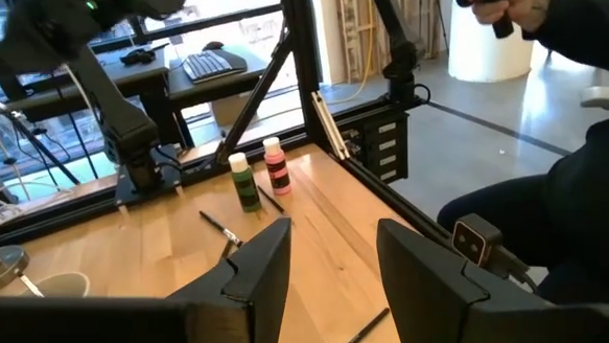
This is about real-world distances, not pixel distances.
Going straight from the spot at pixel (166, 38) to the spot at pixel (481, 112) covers 9.7 feet.
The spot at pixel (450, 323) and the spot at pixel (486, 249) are 1.2 feet apart.
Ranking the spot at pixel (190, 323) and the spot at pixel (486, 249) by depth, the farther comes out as the spot at pixel (486, 249).
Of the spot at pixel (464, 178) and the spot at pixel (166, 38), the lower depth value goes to the spot at pixel (464, 178).
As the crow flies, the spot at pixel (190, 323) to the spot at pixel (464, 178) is 7.3 feet.
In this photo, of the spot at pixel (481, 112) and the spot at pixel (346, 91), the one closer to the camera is the spot at pixel (481, 112).
